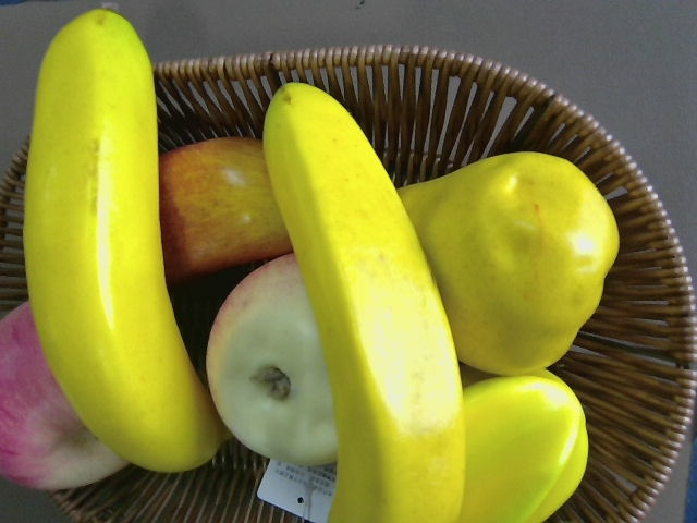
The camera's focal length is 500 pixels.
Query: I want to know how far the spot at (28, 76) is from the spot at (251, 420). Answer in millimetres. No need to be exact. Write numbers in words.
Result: Two hundred thirty-five millimetres.
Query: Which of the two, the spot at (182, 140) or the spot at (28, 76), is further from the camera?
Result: The spot at (28, 76).
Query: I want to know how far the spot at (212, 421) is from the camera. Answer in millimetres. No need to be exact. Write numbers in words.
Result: One hundred ninety-seven millimetres.
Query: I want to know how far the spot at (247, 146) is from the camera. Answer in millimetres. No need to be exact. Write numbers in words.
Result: Two hundred one millimetres.
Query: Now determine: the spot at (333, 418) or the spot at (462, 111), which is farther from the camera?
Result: The spot at (462, 111).
